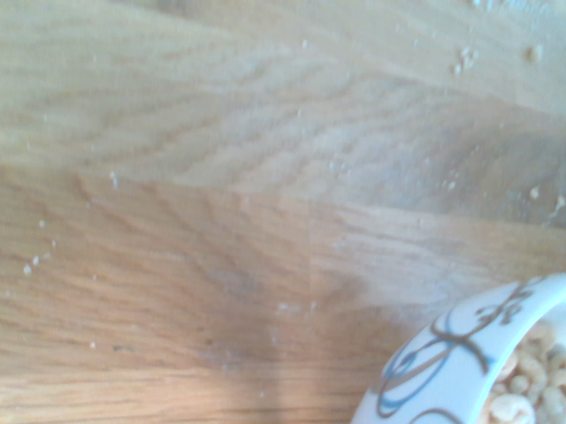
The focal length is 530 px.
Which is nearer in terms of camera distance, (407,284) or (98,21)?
(98,21)

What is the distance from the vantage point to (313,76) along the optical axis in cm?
17.0

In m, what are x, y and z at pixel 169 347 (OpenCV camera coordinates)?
(-0.029, 0.036, 0.136)

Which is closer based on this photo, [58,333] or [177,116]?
[58,333]

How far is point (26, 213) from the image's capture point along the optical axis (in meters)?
0.13

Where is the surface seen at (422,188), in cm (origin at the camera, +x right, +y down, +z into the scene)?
(4.7, -0.6, 18.3)

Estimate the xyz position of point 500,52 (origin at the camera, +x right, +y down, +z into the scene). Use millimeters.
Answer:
(85, -61, 213)

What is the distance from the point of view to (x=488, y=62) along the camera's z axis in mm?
209

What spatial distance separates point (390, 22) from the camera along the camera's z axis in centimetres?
18.9

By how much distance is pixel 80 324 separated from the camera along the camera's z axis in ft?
0.42

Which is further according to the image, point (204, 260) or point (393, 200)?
point (393, 200)

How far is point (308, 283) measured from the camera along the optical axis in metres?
0.16

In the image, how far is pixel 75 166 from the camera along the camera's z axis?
0.13 metres

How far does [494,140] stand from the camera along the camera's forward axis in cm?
20.3

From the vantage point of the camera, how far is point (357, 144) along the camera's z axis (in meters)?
0.17

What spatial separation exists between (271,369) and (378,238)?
0.05 m

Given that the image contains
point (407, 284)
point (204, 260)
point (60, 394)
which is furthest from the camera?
point (407, 284)

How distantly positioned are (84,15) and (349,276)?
10.4 centimetres

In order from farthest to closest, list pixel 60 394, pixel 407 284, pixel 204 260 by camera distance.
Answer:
1. pixel 407 284
2. pixel 204 260
3. pixel 60 394

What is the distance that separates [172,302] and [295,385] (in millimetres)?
42

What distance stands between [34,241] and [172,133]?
4.4 centimetres

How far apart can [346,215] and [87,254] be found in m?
0.08

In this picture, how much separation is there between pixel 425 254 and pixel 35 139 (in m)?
0.12
